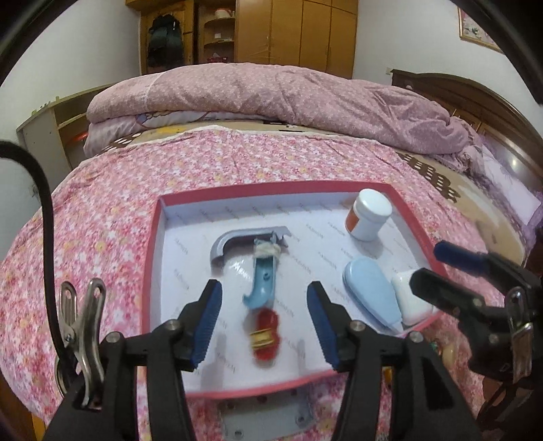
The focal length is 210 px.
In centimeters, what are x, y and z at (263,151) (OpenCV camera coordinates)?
(0.0, -14.9, 36.8)

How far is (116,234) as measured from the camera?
7.27 inches

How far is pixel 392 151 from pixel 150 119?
2.381 feet

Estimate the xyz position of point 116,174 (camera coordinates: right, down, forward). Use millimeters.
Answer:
(-268, -105, 298)

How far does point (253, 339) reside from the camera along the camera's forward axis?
0.132m

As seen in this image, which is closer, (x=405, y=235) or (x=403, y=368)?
(x=403, y=368)

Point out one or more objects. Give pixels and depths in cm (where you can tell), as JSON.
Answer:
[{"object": "white jar", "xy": [368, 217], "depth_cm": 18.6}, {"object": "white case", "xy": [409, 302], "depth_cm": 14.9}, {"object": "folded pink quilt", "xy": [272, 92], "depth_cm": 54.6}, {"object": "grey metal plate", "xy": [268, 417]}, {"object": "red-rimmed box", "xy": [151, 271], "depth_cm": 14.7}, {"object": "red ornament", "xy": [266, 334], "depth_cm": 13.4}]

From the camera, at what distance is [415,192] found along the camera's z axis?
1.034ft

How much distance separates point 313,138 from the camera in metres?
0.466

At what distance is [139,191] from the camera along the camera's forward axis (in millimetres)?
254

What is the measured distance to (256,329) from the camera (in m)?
0.146

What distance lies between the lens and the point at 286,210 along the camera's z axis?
22.7 centimetres

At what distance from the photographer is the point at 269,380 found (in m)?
0.123

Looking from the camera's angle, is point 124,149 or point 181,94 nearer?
point 124,149

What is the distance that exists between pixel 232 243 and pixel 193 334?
123 millimetres

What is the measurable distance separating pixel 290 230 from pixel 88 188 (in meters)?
0.344

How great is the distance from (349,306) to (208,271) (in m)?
0.128
